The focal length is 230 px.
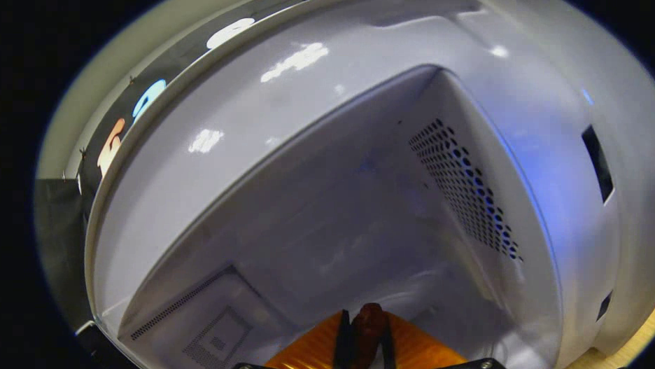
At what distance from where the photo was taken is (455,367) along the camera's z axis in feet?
0.157

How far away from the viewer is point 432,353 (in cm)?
6.8

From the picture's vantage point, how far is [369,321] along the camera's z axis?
0.354 feet

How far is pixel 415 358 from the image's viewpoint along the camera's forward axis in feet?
0.220

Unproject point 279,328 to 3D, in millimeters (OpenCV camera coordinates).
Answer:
(-86, 247, 269)

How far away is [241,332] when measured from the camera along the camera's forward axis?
22.9cm

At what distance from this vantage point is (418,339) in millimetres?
83

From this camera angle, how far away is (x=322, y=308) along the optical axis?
27.2 cm

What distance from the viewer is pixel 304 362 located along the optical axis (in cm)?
7.3

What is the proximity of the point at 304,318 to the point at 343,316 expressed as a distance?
0.209 metres

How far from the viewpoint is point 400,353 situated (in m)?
0.074

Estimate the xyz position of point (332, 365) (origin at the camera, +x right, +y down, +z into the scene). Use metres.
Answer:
(-0.002, 0.093, 0.069)

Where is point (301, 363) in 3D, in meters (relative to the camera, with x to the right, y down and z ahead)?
(-0.017, 0.094, 0.072)

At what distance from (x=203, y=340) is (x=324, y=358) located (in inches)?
8.49
